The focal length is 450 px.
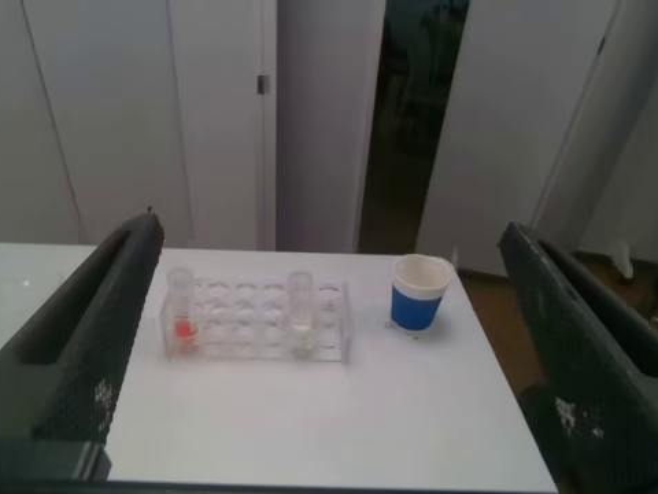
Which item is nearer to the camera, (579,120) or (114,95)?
(114,95)

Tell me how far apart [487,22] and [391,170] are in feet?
4.457

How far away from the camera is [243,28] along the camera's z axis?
1003mm

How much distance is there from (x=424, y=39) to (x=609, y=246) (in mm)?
1402

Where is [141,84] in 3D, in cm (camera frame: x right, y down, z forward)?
(-55.4, -48.0, 127.7)

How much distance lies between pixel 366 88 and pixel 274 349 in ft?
2.698

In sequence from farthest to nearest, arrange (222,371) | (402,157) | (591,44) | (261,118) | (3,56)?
(402,157) → (591,44) → (3,56) → (261,118) → (222,371)

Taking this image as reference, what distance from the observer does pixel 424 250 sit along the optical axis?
1867 mm

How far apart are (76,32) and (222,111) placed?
19.04 inches

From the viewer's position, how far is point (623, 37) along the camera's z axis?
1398 millimetres

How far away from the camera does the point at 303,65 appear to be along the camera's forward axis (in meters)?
1.224

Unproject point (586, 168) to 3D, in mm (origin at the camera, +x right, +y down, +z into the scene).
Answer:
(940, -288, 1707)

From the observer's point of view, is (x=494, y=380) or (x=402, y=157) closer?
(x=494, y=380)

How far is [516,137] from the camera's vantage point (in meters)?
1.570

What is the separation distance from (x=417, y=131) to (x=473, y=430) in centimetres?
240.7

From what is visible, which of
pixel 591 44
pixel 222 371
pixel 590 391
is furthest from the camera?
pixel 591 44

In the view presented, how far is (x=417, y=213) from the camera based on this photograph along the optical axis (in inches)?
92.59

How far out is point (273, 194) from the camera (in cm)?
123.5

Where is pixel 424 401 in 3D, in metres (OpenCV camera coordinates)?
(0.113, 0.185, 0.539)

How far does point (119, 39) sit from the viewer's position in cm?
120.6

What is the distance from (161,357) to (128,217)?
1.115 metres

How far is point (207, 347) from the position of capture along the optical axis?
1.882 feet

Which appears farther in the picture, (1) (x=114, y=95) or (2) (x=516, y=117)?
(2) (x=516, y=117)
